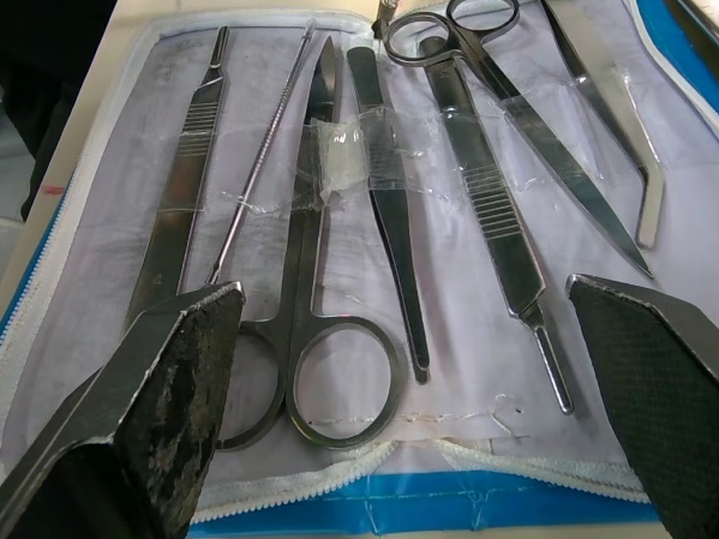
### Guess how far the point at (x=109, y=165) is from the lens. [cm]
About 14 cm.

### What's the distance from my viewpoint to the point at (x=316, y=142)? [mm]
About 130 mm.

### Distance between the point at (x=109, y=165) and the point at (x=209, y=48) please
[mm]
About 59 mm.

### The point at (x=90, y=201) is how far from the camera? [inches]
About 5 in.

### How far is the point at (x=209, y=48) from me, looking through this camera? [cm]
About 16 cm.

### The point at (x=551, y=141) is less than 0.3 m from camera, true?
Yes.

